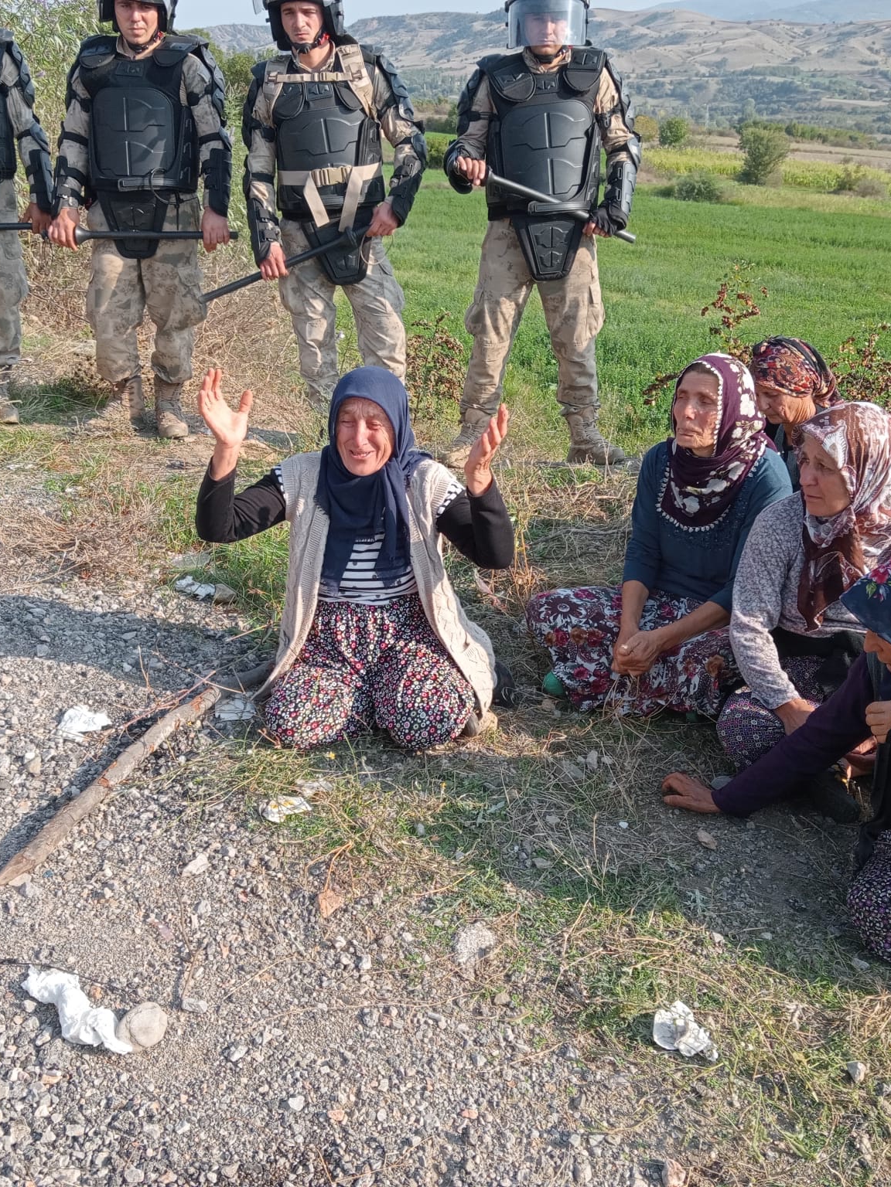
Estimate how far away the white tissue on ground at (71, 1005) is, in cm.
249.8
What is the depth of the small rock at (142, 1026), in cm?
246.7
